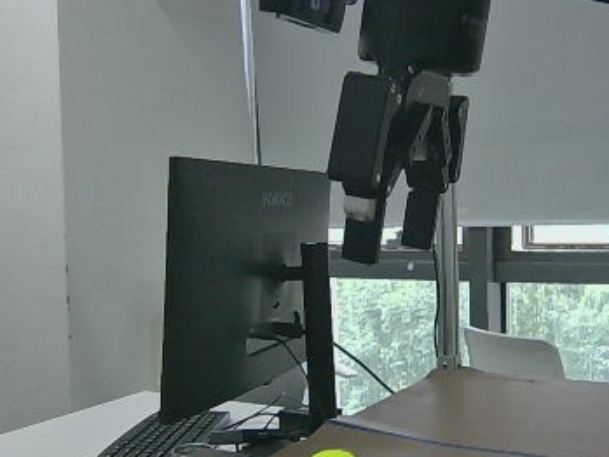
Input: Give the depth of the spot at 21,11 relative to the camera. [cm] Answer in a sentence.
Output: Along the camera's viewing axis, the spot at 21,11 is 232.7 cm out.
Input: depth from camera for the spot at 363,259
[cm] Answer in a sentence.
Output: From the look of it, the spot at 363,259 is 45.0 cm from the camera.
Input: Determine whether the spot at 395,410 or the spot at 506,347 is closer to the camera. Answer in a sentence.
Output: Of the spot at 395,410 and the spot at 506,347, the lower depth value goes to the spot at 395,410.
Input: What depth would a depth sensor at the camera report for the spot at 381,407? [cm] Answer in a sentence.
Output: The estimated depth of the spot at 381,407 from the camera is 112.6 cm.
Input: distance camera the spot at 203,190
[cm] Answer in a sentence.
Output: Measured from the camera, the spot at 203,190 is 101.3 cm away.
